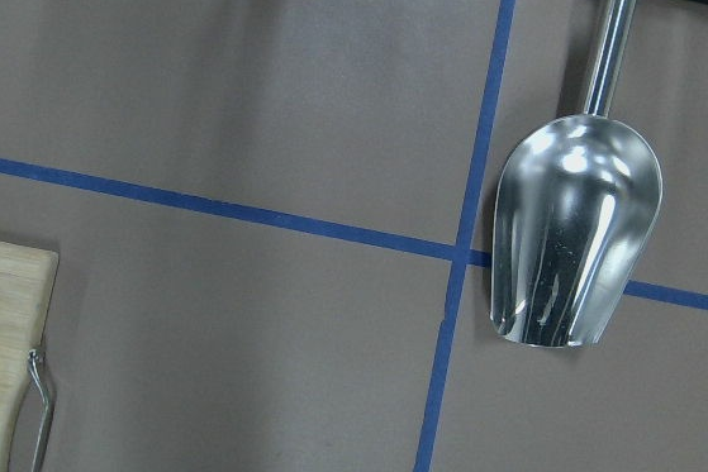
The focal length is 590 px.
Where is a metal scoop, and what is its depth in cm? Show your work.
Position in the image: (579, 191)
Edge pixels: (536, 131), (662, 192)
Apparent size = √((662 - 536)² + (192 - 131)²) = 140 px
True size ≈ 8.1 cm
Depth = focal length · true size / apparent size = 590 · 8.1 / 140 = 34.1 cm
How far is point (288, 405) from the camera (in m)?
0.383
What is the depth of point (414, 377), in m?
0.384
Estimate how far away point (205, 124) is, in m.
0.392
